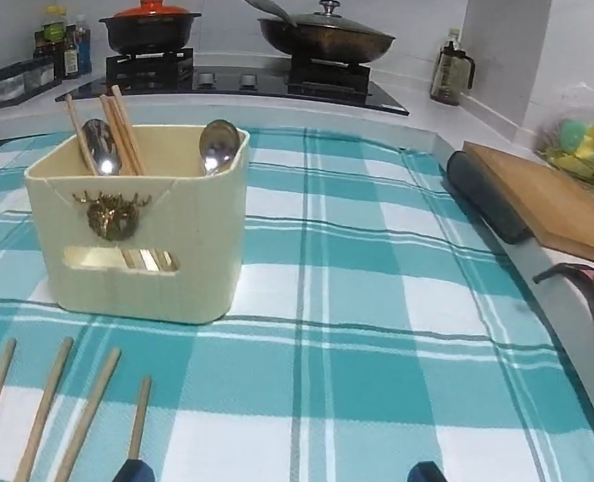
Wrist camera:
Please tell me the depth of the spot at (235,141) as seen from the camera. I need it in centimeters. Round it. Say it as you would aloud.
Thirty-six centimetres
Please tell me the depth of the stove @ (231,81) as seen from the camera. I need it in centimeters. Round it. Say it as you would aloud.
Ninety-three centimetres
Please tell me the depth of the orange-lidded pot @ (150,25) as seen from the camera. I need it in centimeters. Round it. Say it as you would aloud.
Eighty-six centimetres
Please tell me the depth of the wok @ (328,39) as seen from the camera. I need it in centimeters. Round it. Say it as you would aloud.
Eighty-five centimetres
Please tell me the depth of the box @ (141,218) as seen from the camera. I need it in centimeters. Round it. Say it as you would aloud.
Twenty-seven centimetres
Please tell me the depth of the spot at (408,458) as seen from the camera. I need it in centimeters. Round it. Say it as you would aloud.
Twenty-four centimetres
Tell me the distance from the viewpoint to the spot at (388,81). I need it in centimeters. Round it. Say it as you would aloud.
One hundred twenty-six centimetres
